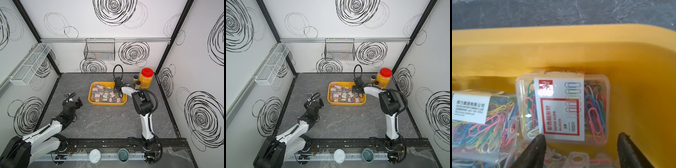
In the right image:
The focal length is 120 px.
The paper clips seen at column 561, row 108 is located 2.7 centimetres from the end effector's fingertips.
